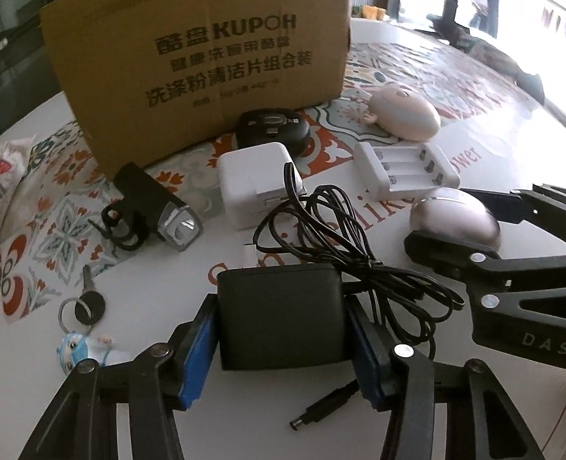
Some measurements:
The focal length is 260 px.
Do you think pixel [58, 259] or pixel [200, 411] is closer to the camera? Pretty sure it's pixel [200, 411].
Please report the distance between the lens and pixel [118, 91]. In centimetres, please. Roughly 13.0 centimetres.
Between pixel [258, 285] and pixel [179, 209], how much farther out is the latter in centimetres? Looks like 2.7 centimetres.
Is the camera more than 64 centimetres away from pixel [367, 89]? no
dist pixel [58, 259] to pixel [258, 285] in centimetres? Around 16.0 centimetres.
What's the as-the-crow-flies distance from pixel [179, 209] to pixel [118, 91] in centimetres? 9.6 centimetres or so.
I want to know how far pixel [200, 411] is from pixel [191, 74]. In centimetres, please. Roughly 19.9 centimetres.
